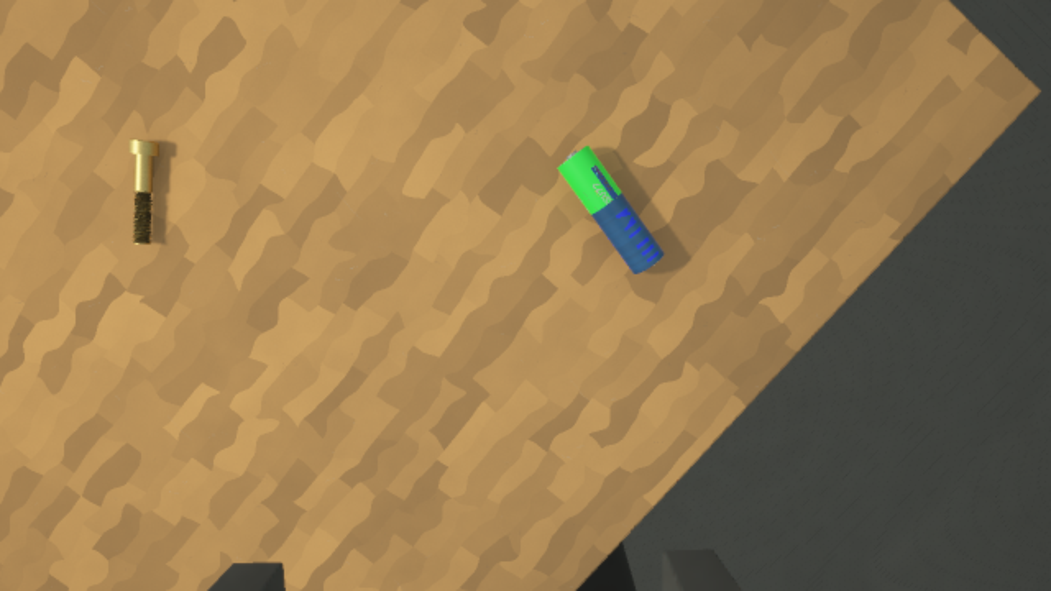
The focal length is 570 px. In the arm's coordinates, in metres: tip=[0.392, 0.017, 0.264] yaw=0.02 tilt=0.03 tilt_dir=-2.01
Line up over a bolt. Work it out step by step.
Bolt: pixel (143, 187)
Going straight down, the gripper lands at: (507, 343)
Error right in the image ≈ -0.174 m
Error up in the image ≈ 0.083 m
Image right, in the arm's axes = (cos(yaw), sin(yaw)) = (cos(0.02), sin(0.02)) = (1.000, 0.020)
Image up, in the arm's axes = (-sin(yaw), cos(yaw)) = (-0.020, 1.000)
Move = error right × image right + error up × image up = -0.174 × (1.000, 0.020) + 0.083 × (-0.020, 1.000) = (-0.176, 0.080) m
Target = tip + move = (0.392, 0.017) + (-0.176, 0.080) = (0.216, 0.097) m
Length of the move = √((-0.176)² + 0.080²) = 0.193 m
Lined up to begin with (within 0.02 m)? 0.193 ≥ 0.02, so no
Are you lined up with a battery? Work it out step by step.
Battery: pixel (611, 210)
Going straight down, the gripper lands at: (507, 343)
Error right in the image ≈ 0.051 m
Error up in the image ≈ 0.068 m
Image right, in the arm's axes = (cos(yaw), sin(yaw)) = (cos(0.02), sin(0.02)) = (1.000, 0.020)
Image up, in the arm's axes = (-sin(yaw), cos(yaw)) = (-0.020, 1.000)
Move = error right × image right + error up × image up = 0.051 × (1.000, 0.020) + 0.068 × (-0.020, 1.000) = (0.050, 0.069) m
Target = tip + move = (0.392, 0.017) + (0.050, 0.069) = (0.442, 0.086) m
Length of the move = √(0.050² + 0.069²) = 0.085 m
Lined up (within 0.02 m)? 0.085 ≥ 0.02, so no
